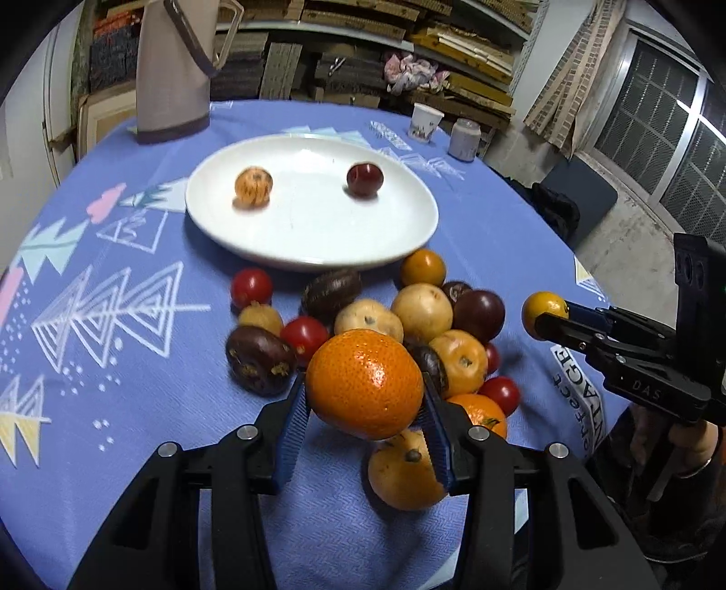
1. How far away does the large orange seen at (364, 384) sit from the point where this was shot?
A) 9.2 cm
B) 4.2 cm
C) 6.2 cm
A
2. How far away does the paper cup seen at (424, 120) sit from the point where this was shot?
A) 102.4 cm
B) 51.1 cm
B
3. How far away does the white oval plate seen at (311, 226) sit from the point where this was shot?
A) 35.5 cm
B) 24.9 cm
B
